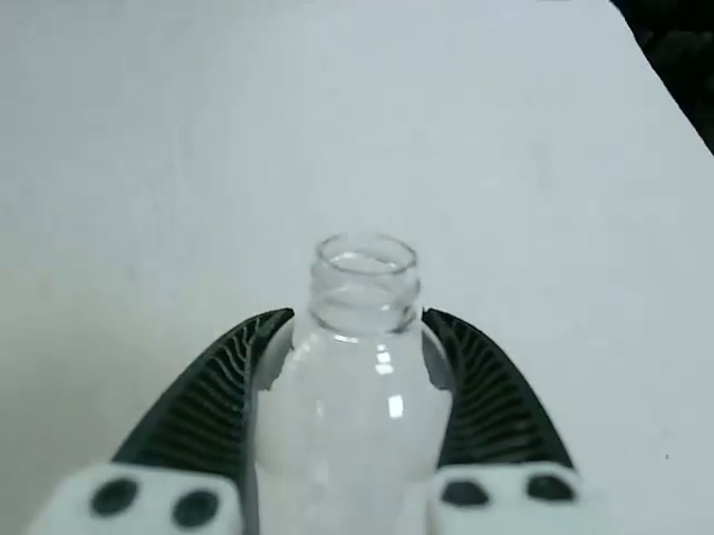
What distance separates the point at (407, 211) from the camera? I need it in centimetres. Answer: approx. 33.0 centimetres
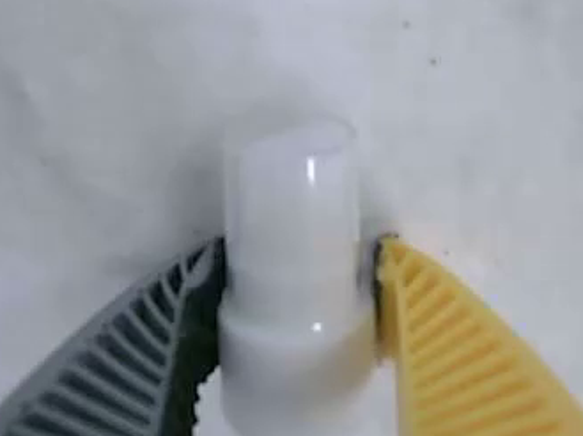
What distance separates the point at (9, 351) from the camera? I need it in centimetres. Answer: approx. 14.8 centimetres
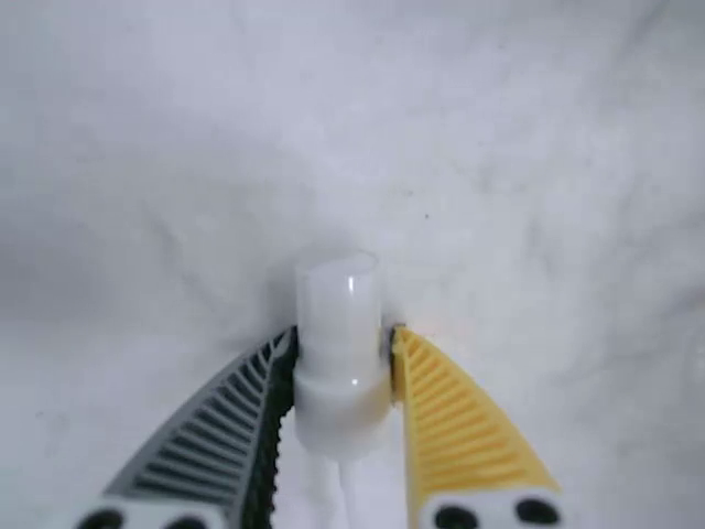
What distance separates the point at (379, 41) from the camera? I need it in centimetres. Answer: approx. 11.0 centimetres
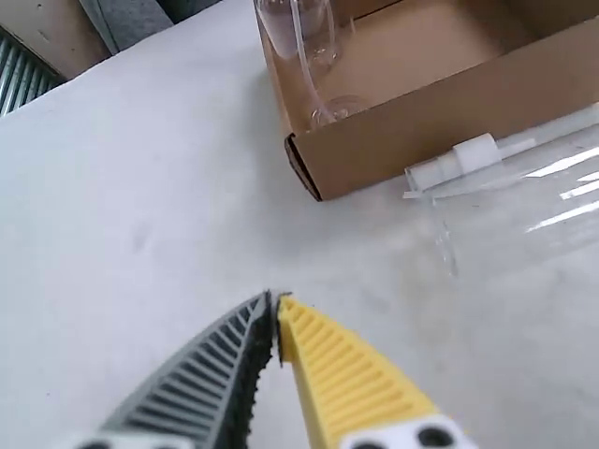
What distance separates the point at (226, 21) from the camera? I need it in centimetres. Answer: approx. 44.4 centimetres
